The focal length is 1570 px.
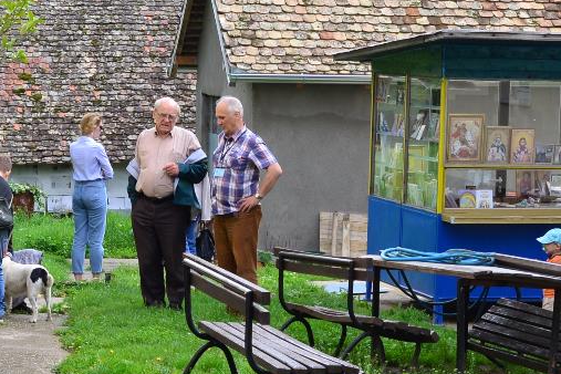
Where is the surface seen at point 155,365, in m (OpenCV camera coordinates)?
(-0.83, 1.19, 10.43)

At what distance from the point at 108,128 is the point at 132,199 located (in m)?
21.0

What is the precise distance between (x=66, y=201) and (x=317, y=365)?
95.1 feet

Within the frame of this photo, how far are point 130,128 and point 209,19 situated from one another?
32.2 ft

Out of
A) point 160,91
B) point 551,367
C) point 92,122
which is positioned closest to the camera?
point 551,367

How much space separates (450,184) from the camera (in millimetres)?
14282

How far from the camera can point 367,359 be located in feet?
37.2

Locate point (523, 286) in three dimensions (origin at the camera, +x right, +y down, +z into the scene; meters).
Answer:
(1.64, 0.67, 10.48)

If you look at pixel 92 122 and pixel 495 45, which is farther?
pixel 92 122

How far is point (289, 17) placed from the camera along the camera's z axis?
22399 millimetres

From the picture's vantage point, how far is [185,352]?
1120 centimetres

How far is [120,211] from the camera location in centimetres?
3428

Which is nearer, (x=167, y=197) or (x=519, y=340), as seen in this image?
(x=519, y=340)

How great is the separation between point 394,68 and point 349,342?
4.19m

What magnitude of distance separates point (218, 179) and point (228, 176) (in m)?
0.13

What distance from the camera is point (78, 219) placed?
1706 cm

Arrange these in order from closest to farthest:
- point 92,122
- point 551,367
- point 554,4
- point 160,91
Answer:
point 551,367 → point 92,122 → point 554,4 → point 160,91

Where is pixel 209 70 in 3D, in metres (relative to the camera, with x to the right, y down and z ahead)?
(-1.15, -1.90, 25.74)

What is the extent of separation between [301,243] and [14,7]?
508 inches

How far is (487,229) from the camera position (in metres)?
14.2

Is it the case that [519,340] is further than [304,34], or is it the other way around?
[304,34]

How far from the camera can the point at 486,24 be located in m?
21.9

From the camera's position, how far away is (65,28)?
3677 cm
